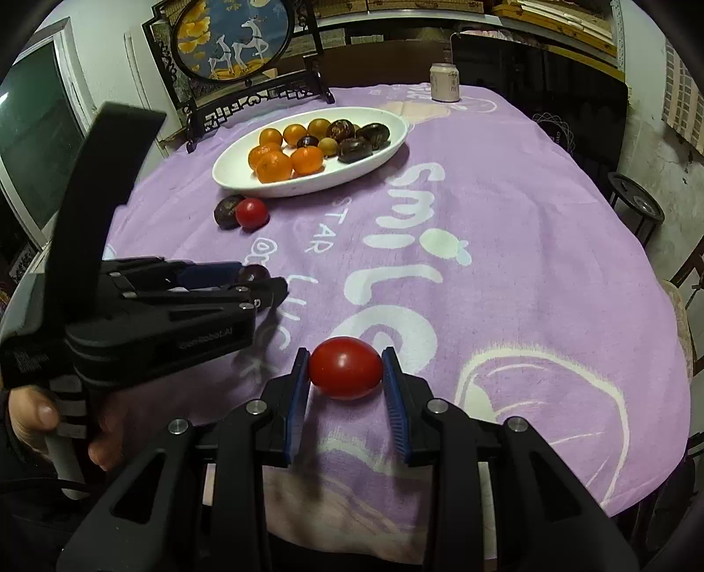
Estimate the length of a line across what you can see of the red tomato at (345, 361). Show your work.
Actual size ≈ 2.8 cm
Edges: (345, 336), (345, 400)
Size in the image = 400 - 336 = 64 px
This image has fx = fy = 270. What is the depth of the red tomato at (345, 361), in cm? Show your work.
Depth = focal length · actual size / size in the image = 270 · 2.8 / 64 = 11.8 cm
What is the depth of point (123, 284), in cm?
9.2
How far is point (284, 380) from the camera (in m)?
0.090
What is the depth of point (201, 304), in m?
0.103
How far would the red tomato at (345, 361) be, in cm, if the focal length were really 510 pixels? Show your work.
Depth = focal length · actual size / size in the image = 510 · 2.8 / 64 = 22.3 cm
